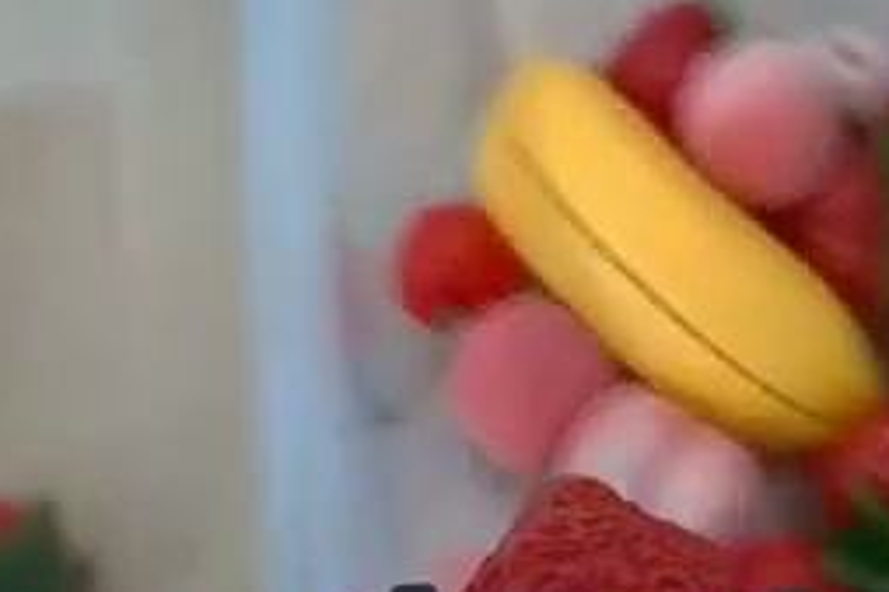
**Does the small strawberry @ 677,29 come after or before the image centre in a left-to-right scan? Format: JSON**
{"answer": "after"}

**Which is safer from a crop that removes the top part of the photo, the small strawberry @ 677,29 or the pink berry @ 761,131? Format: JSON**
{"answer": "the pink berry"}

